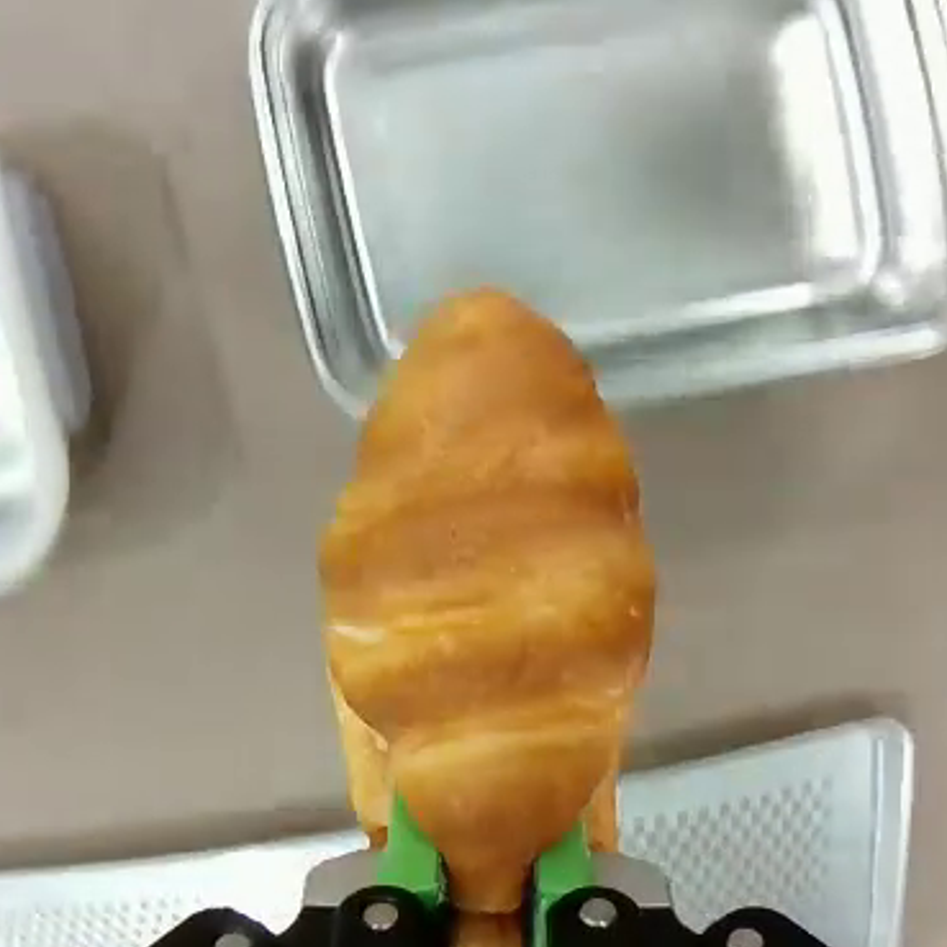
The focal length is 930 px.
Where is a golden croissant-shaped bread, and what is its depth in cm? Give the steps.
Location: (488, 581)
Opposite edges: (332, 680), (640, 680)
Apparent size = 640 - 332 = 308 px
True size ≈ 4.0 cm
Depth = focal length · true size / apparent size = 930 · 4.0 / 308 = 12.1 cm
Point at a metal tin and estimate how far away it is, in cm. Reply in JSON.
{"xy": [681, 127], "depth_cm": 25.6}
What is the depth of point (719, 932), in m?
0.096
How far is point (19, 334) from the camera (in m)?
0.209
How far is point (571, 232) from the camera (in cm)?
26.4
